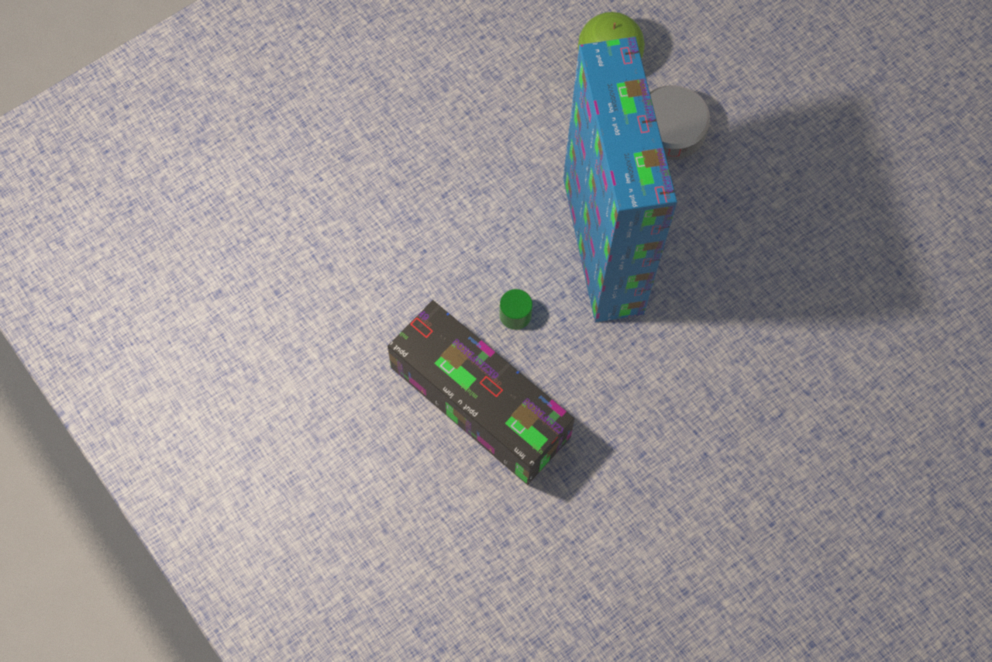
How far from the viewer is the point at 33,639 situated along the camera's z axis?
6.896 ft

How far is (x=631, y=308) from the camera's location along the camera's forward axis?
5.126 ft

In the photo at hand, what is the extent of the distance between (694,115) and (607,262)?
0.304 meters

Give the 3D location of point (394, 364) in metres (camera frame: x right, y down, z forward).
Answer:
(-0.110, 0.037, 1.533)

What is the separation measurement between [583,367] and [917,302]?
1.282ft

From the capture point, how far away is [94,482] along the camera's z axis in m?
2.190

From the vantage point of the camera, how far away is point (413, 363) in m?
1.486

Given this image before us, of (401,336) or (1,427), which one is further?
(1,427)

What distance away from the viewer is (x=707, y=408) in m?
1.547

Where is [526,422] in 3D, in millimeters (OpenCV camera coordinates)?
(32, 96, 1464)

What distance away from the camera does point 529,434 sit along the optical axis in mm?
1459

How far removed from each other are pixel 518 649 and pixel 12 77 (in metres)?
1.535

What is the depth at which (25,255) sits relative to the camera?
63.13 inches

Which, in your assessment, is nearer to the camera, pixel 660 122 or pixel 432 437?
pixel 432 437

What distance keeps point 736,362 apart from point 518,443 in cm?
28.1

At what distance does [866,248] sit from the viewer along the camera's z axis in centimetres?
162.0

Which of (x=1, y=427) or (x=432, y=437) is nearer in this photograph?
(x=432, y=437)
